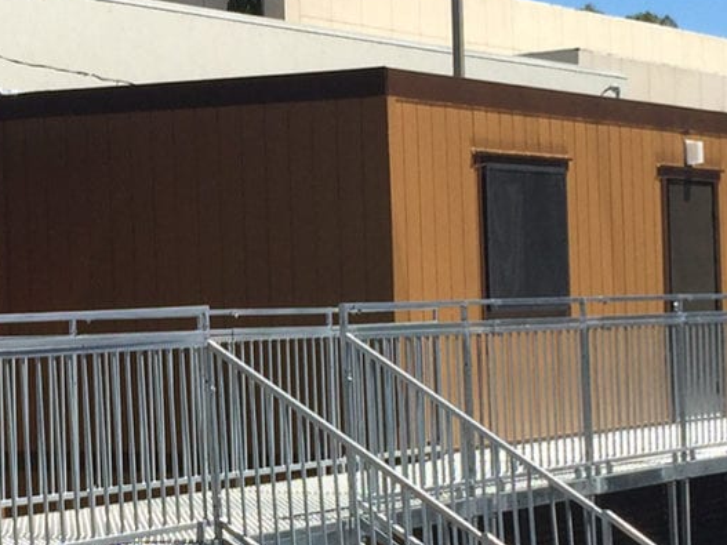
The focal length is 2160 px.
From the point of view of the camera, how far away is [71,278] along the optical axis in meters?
16.3

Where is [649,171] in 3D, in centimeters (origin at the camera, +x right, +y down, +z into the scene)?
(235, -84, 1835)

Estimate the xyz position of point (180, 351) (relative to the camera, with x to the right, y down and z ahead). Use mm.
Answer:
(-857, 368, 10076)

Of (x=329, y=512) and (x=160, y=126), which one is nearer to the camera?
(x=329, y=512)

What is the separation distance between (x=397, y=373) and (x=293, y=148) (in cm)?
487

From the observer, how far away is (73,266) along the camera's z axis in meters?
16.3

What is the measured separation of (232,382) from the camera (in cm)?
1024

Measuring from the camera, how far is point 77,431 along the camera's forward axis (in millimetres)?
9391

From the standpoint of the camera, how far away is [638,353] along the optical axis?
1447 cm

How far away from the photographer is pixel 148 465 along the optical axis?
988 centimetres

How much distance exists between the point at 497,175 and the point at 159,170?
2511 millimetres

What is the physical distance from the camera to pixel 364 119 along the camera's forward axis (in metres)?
15.0

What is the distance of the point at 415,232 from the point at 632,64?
2264 centimetres

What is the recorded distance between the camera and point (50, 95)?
16368mm

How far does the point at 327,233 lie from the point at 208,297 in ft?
3.86

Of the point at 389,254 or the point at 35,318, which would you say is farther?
the point at 389,254

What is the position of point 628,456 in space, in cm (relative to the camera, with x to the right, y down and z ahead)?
(167, 117, 1403)

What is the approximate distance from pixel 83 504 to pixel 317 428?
140 centimetres

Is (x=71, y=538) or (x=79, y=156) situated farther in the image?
(x=79, y=156)

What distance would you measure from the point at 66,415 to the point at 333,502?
1532mm

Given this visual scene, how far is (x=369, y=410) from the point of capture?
11176mm

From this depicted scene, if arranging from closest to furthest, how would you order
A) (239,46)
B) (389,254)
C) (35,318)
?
1. (35,318)
2. (389,254)
3. (239,46)

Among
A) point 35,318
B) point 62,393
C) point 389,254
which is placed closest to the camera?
point 35,318
